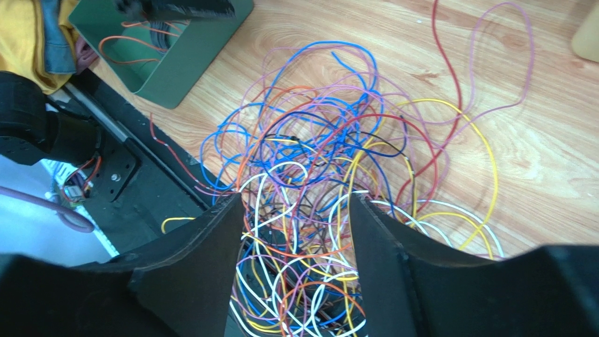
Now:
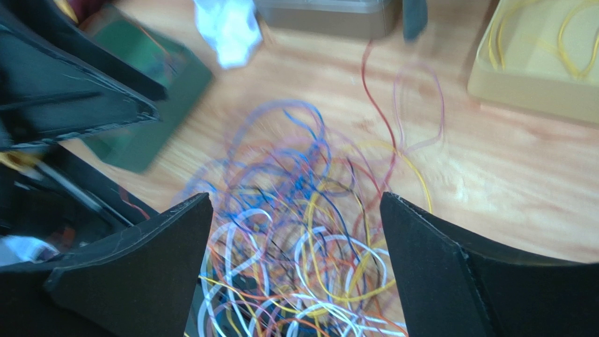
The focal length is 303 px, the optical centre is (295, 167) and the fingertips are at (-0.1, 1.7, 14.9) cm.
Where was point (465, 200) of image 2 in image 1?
[538, 179]
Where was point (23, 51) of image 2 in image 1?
out of view
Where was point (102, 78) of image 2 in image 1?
out of view
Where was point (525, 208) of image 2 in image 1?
out of view
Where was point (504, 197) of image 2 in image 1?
[590, 182]
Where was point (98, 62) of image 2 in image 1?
out of view
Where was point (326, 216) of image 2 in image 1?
[369, 178]
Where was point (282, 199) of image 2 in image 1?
[322, 153]
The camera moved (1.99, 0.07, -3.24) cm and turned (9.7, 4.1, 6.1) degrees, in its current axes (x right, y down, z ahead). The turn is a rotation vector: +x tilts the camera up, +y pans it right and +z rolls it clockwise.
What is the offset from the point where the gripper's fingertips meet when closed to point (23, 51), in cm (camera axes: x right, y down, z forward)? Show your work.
Match in image 1: out of view, so can't triangulate
Estimated depth ≈ 16.0 cm
Right of the camera ≈ -14.5 cm
Down from the camera ≈ -6.2 cm
From the fingertips = (right, down, depth) - fingertips = (-14.5, -6.2, 16.0) - (-0.1, 1.7, 14.9) = (-14.4, -7.9, 1.1) cm
Would closing now pinch that exact spot? no
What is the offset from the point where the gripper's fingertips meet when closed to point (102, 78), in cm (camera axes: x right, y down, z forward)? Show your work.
Match in image 1: out of view, so can't triangulate
Estimated depth ≈ 17.8 cm
Right of the camera ≈ -11.5 cm
Down from the camera ≈ -5.3 cm
From the fingertips = (right, down, depth) - fingertips = (-11.5, -5.3, 17.8) - (-0.1, 1.7, 14.9) = (-11.4, -7.0, 2.9) cm
Would closing now pinch that exact spot? no
